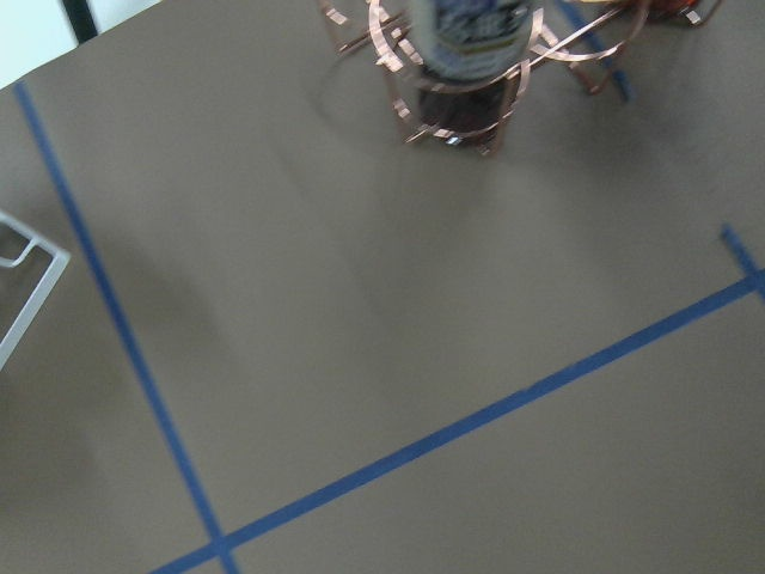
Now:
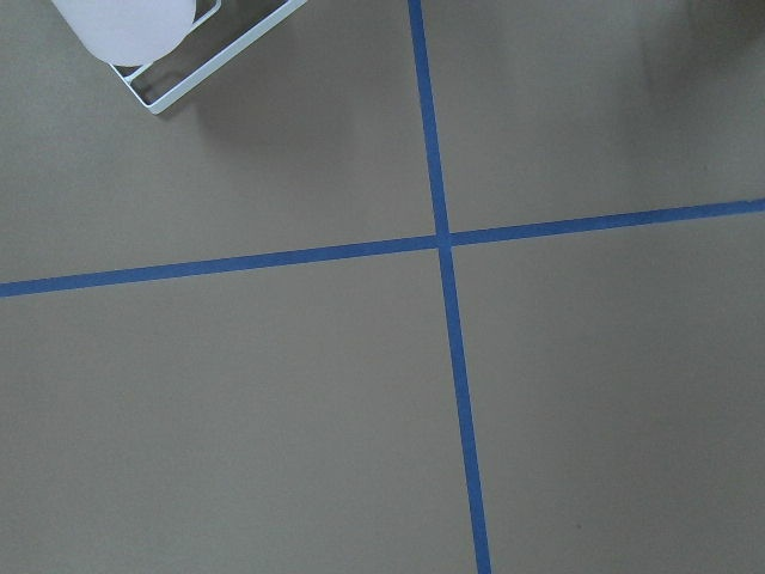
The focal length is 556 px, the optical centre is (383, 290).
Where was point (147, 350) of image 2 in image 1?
out of view
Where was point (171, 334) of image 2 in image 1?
out of view
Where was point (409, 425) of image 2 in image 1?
out of view
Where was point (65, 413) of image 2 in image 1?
out of view
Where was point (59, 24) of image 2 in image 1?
out of view
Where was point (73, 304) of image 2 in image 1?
out of view
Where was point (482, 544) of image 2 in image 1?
out of view
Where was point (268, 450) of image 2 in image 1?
out of view
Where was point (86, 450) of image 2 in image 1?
out of view
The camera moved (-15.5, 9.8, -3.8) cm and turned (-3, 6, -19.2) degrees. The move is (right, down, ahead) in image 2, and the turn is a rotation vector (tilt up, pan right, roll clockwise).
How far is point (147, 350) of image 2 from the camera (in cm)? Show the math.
In image 1: out of view, so can't triangulate
Estimated depth ≈ 41.1 cm
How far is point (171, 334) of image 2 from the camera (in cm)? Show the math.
In image 1: out of view, so can't triangulate
Estimated depth ≈ 41.2 cm
